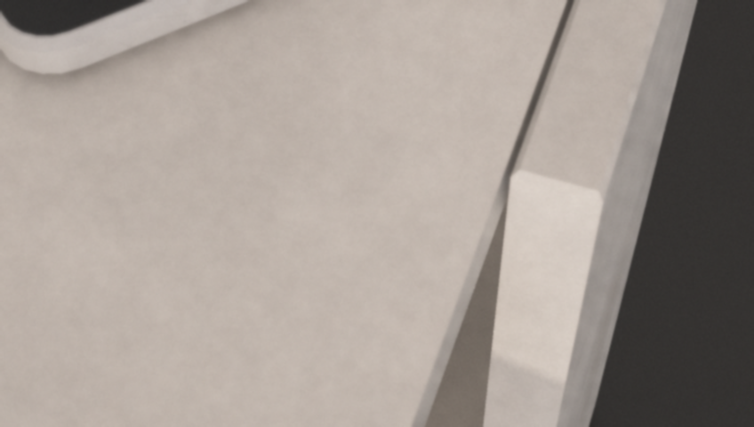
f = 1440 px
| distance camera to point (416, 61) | 22.3 cm |
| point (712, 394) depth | 67.0 cm |
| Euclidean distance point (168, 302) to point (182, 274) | 0.5 cm |
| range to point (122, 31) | 22.0 cm |
